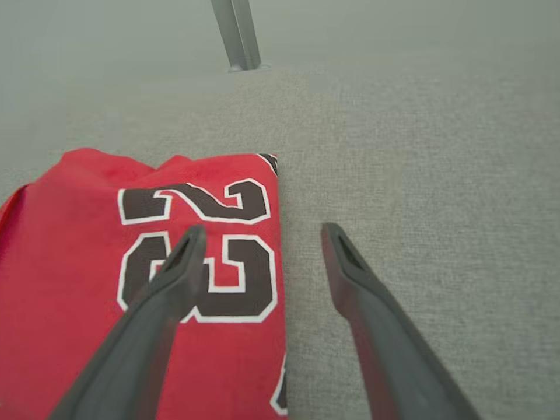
The distance from the camera to the point at [508, 236] is 163 mm.
The point at [487, 149] and the point at [266, 270] differ in depth, and the closer of them is the point at [266, 270].
When the point at [32, 225] and the point at [443, 115] are compared by camera distance, the farther is the point at [443, 115].
Behind the point at [229, 157], at a greater camera distance, sits the point at [174, 70], by 492 mm.
